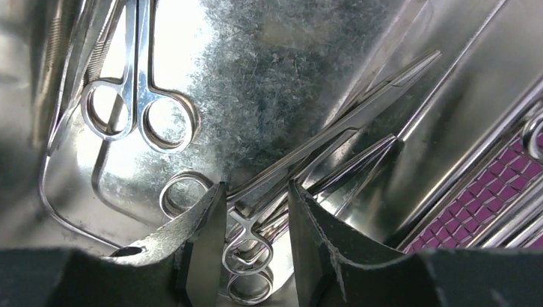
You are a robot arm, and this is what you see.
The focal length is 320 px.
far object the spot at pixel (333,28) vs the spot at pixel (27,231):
spot at pixel (27,231)
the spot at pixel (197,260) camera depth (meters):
0.08
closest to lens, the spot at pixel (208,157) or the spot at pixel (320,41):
spot at pixel (320,41)
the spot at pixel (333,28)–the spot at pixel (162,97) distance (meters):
0.08
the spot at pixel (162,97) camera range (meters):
0.14
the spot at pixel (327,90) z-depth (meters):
0.14
